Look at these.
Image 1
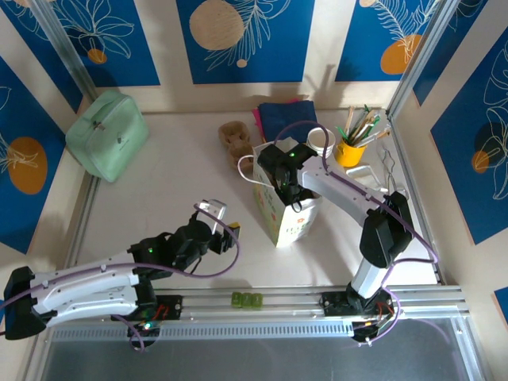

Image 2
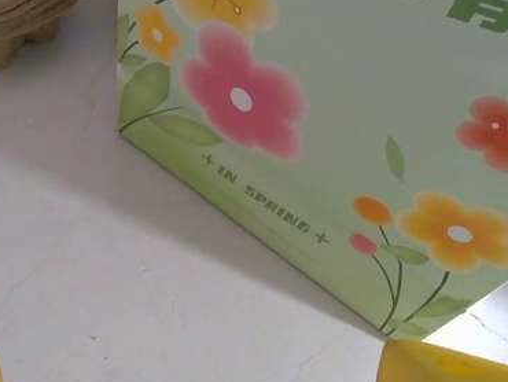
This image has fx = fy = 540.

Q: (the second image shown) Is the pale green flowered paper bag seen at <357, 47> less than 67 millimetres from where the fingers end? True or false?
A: False.
